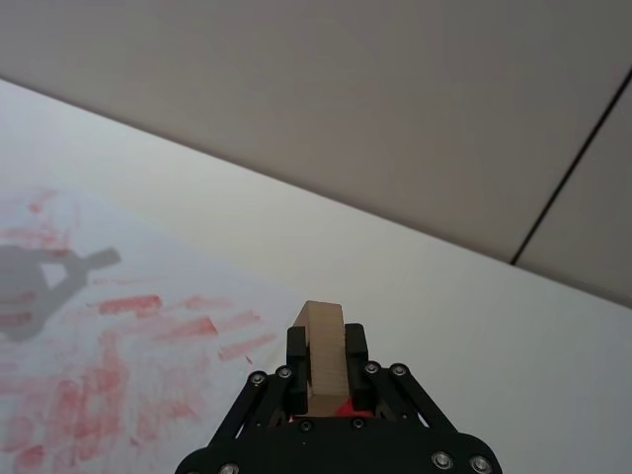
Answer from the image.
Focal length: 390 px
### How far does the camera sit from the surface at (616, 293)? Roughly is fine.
355 millimetres

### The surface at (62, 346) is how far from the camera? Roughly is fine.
265 millimetres

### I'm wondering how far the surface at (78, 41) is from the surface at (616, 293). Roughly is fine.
656 millimetres

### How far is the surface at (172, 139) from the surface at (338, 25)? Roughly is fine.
274 millimetres

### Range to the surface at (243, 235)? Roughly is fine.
376 millimetres

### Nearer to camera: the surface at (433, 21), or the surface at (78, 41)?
The surface at (433, 21)

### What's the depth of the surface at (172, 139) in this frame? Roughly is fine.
504 millimetres

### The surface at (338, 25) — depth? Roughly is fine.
329 millimetres

